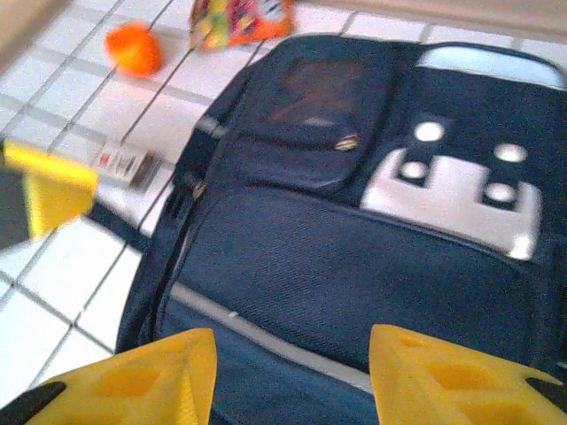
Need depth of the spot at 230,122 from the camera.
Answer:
0.338 m
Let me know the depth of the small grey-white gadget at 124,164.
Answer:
0.420 m
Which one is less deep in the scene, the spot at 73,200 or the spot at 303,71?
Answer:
the spot at 73,200
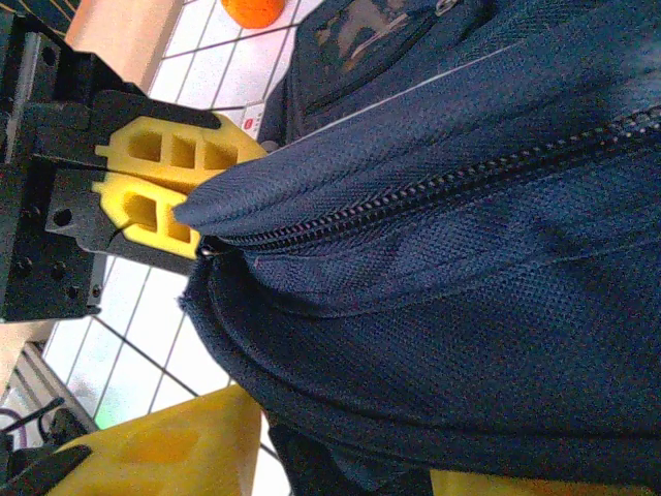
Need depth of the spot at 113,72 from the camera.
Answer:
0.165 m
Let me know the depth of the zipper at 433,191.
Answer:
0.070 m
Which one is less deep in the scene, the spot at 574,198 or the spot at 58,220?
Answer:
the spot at 574,198
